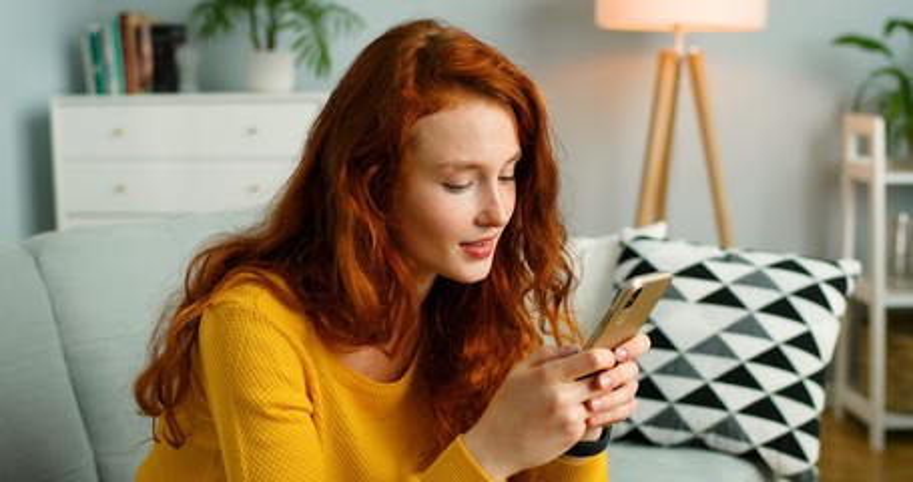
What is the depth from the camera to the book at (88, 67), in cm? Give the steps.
Opposite edges: (83, 34), (91, 94)
Actual size across the view ≈ 20.0 cm
Apparent size = √((91 − 83)² + (94 − 34)²) = 61 px
Focal length ≈ 1290 px
Distance from the camera = focal length × actual size / apparent size = 1290 × 20.0 / 61 = 423.0 cm
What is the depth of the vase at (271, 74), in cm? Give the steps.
Opposite edges: (247, 72), (295, 72)
Actual size across the view ≈ 15.4 cm
Apparent size = 295 − 247 = 48 px
Distance from the camera = focal length × actual size / apparent size = 1290 × 15.4 / 48 = 413.9 cm
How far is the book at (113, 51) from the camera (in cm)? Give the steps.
Opposite edges: (110, 19), (116, 94)
Actual size across the view ≈ 24.7 cm
Apparent size = √((116 − 110)² + (94 − 19)²) = 75 px
Distance from the camera = focal length × actual size / apparent size = 1290 × 24.7 / 75 = 424.8 cm
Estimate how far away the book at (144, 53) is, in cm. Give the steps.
Opposite edges: (144, 14), (145, 92)
Actual size across the view ≈ 25.4 cm
Apparent size = √((145 − 144)² + (92 − 14)²) = 78 px
Distance from the camera = focal length × actual size / apparent size = 1290 × 25.4 / 78 = 420.1 cm
